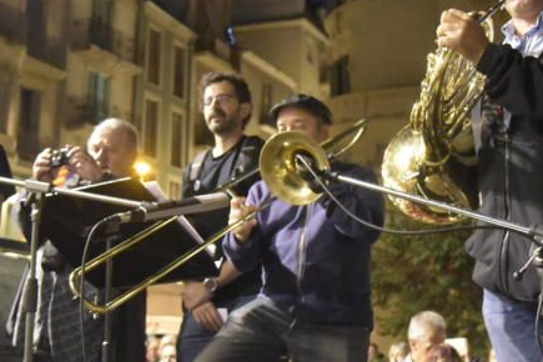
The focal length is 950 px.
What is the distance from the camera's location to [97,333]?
15.3 feet

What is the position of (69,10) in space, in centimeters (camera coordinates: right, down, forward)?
(-609, -515, 2857)

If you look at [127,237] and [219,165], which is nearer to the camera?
[127,237]

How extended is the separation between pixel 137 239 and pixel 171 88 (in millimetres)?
30861

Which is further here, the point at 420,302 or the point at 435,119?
the point at 420,302

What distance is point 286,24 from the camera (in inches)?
1585

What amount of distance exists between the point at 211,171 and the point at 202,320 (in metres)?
0.75

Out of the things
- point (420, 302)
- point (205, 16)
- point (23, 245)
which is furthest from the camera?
point (205, 16)

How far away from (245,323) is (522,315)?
1625mm

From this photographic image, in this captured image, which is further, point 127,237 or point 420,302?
point 420,302

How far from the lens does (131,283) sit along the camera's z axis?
12.4ft

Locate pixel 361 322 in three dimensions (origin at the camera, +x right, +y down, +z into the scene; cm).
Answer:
(40, 62, 419)

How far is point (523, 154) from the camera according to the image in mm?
2915

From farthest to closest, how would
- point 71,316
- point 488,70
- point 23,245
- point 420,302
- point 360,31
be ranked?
point 360,31 → point 420,302 → point 23,245 → point 71,316 → point 488,70

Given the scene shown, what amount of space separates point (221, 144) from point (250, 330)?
3.75 ft

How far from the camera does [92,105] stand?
94.3 ft

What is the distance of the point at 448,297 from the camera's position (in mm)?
20281

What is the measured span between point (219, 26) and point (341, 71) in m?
12.0

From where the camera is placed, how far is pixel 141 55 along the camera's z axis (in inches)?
1245

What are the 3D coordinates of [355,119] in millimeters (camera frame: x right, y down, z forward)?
(2381, -1759, 26733)

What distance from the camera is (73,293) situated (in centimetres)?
459

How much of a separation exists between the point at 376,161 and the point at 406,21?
4.13 metres

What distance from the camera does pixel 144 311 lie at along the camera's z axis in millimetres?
5007
